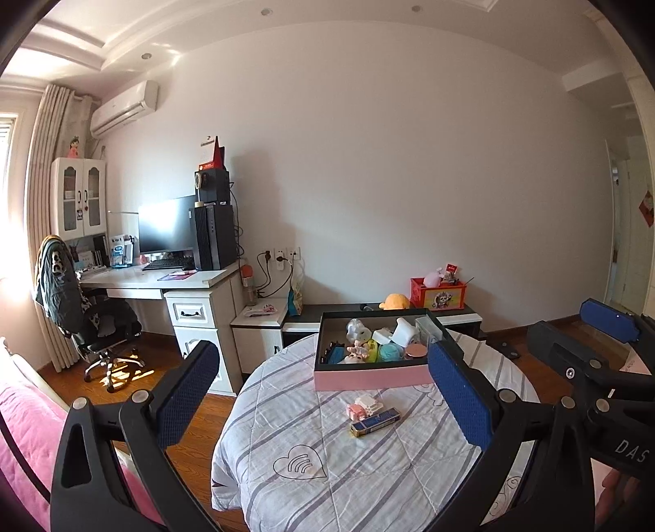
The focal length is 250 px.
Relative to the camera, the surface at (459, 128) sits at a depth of 140 cm.
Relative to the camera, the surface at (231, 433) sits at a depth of 31 cm.
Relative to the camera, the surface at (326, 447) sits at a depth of 29 cm.
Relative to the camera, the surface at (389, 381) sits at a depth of 41 cm.
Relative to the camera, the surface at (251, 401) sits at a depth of 39 cm.
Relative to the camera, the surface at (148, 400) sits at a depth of 6 cm.
